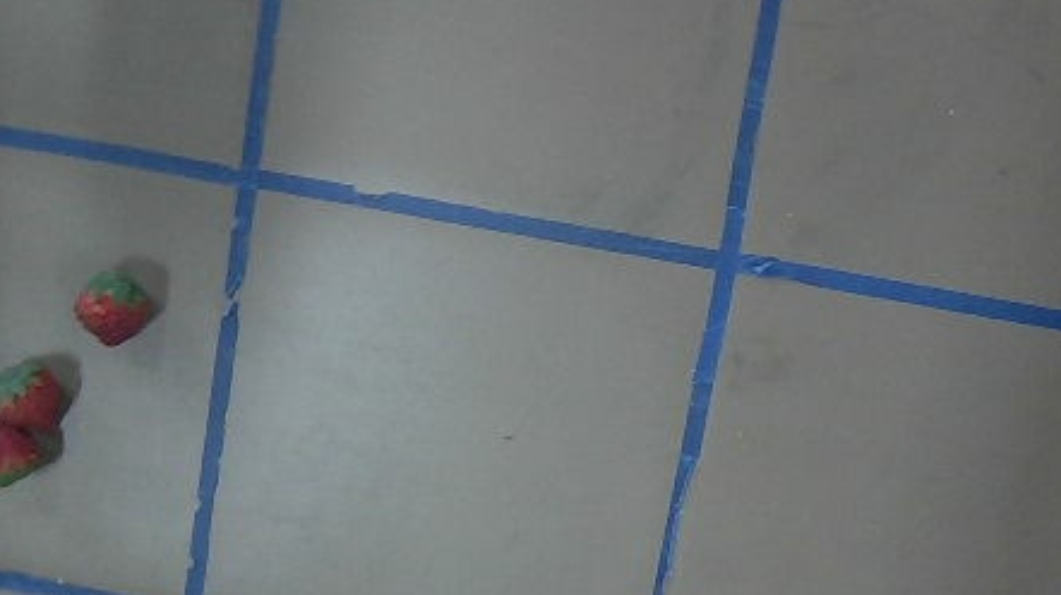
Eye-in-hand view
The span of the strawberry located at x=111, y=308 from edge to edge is 3 cm.
